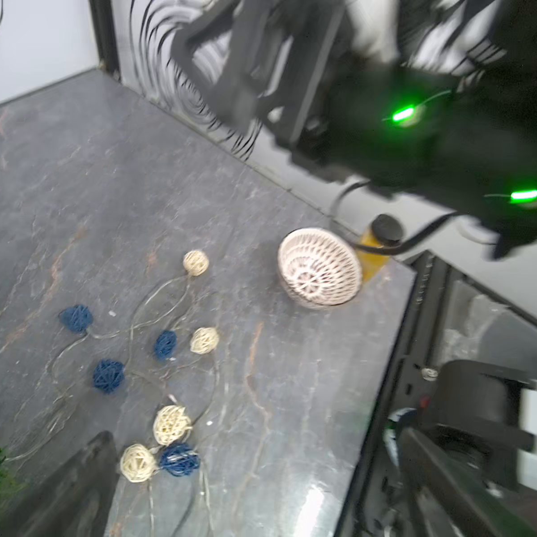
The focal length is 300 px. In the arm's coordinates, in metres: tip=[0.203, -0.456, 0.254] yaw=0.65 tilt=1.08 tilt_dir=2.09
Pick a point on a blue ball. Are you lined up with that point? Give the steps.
Blue ball: pixel (108, 373)
Spot straight below the gripper: (197, 474)
Offset right in the image ≈ -0.099 m
Offset up in the image ≈ 0.080 m
Image right, in the arm's axes = (cos(yaw), sin(yaw)) = (cos(0.65), sin(0.65)) = (0.796, 0.605)
Image up, in the arm's axes = (-sin(yaw), cos(yaw)) = (-0.605, 0.796)
Move = offset right × image right + offset up × image up = -0.099 × (0.796, 0.605) + 0.080 × (-0.605, 0.796) = (-0.127, 0.004) m
New position = tip + move = (0.203, -0.456) + (-0.127, 0.004) = (0.076, -0.452) m
Distance to move = √((-0.127)² + 0.004²) = 0.127 m
Lined up (within 0.02 m)? 0.127 ≥ 0.02, so no
